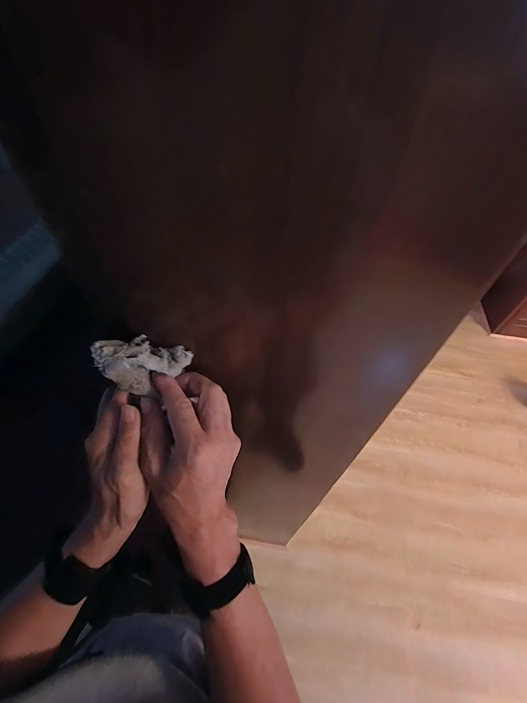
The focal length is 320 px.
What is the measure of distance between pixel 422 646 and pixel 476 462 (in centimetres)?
76.5

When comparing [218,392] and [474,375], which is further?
[474,375]

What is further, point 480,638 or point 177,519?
point 480,638

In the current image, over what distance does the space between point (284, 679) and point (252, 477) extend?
45.40 inches

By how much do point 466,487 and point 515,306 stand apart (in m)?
1.006

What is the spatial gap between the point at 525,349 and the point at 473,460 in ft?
2.830

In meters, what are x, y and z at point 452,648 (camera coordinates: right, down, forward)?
(0.638, 1.003, 1.084)

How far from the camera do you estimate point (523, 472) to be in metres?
1.458

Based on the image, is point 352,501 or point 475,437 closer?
point 352,501

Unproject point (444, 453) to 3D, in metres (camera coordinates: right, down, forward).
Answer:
(0.842, 0.476, 1.498)

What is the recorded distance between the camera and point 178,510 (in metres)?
0.280

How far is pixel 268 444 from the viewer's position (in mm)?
1427

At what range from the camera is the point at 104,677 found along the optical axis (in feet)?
0.942

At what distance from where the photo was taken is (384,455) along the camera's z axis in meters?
1.458

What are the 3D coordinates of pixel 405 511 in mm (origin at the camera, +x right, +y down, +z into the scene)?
(600, 677, 1361)

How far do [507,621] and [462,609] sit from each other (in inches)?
5.94

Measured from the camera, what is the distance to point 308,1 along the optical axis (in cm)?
38.6

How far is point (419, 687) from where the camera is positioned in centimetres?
102.4

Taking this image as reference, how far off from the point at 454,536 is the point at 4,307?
91.85 inches

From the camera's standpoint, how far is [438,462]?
1.473 meters

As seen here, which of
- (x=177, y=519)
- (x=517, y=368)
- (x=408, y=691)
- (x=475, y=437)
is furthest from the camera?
(x=517, y=368)

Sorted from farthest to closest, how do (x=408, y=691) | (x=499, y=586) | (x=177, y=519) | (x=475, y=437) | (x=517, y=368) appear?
(x=517, y=368), (x=475, y=437), (x=499, y=586), (x=408, y=691), (x=177, y=519)

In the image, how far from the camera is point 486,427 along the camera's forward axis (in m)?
1.571
